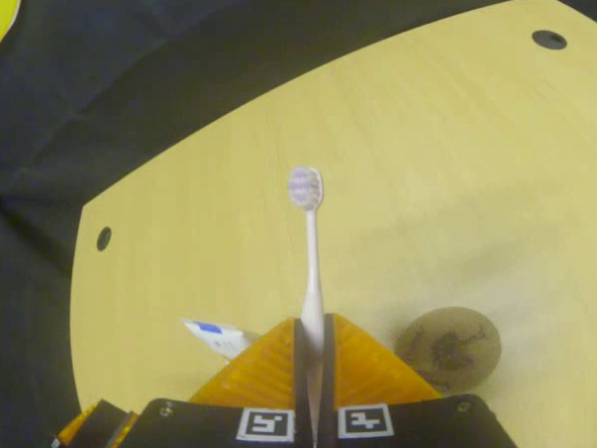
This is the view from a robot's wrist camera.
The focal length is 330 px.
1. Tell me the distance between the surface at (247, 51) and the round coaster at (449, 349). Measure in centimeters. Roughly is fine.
48 cm
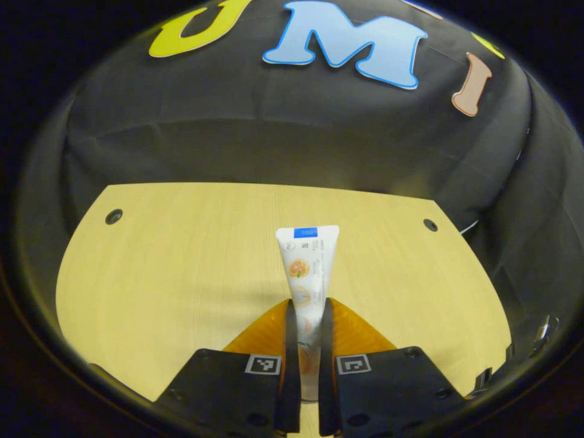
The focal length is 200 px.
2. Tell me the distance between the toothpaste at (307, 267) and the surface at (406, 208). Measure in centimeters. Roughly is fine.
57 cm
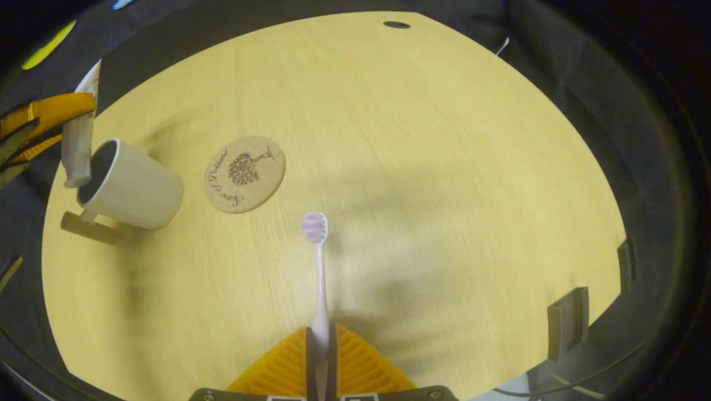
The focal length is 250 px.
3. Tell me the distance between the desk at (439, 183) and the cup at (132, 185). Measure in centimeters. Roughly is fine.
28 cm
